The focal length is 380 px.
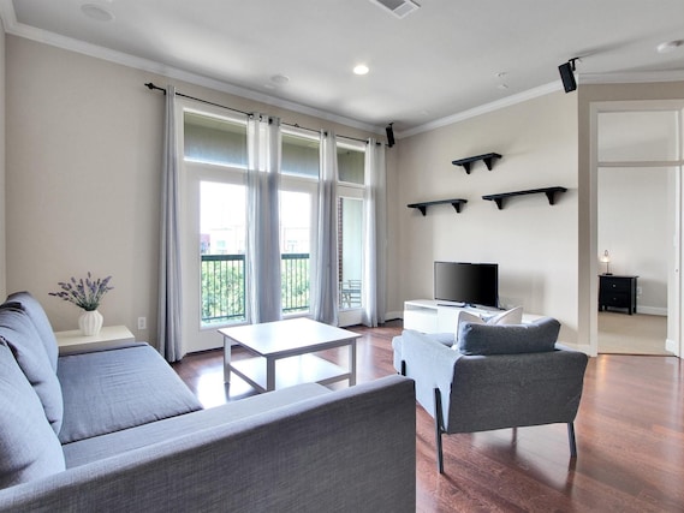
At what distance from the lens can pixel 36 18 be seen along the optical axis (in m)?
2.88

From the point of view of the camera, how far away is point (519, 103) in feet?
14.5

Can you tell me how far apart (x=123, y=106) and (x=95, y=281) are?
1.63 metres

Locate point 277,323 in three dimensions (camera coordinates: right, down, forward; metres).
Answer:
(-0.58, 0.60, 3.38)

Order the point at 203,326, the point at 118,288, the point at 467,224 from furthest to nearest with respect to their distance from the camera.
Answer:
the point at 467,224 → the point at 203,326 → the point at 118,288

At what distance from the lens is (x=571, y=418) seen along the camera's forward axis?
1.99m

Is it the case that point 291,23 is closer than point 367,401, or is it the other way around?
point 367,401

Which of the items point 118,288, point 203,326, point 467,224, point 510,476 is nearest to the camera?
point 510,476

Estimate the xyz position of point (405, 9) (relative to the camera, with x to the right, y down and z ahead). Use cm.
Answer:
(46, -178, 273)

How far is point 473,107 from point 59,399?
4.95 m

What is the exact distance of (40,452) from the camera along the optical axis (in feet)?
3.09

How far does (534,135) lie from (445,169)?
121cm

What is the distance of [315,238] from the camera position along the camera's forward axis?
4.85 metres

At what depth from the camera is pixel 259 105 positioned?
4330 mm

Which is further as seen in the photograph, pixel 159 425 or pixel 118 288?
pixel 118 288

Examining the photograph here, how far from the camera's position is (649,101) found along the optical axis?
12.7ft

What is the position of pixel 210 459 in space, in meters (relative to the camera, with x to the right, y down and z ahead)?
(-0.31, 0.48, 0.88)

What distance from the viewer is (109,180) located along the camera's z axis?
3.41 metres

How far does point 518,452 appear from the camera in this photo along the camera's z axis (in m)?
2.11

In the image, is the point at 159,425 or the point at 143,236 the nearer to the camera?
the point at 159,425

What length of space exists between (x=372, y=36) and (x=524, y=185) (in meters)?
2.47

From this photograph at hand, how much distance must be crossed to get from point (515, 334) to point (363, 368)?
6.24 ft

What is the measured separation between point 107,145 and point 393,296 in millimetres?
4144
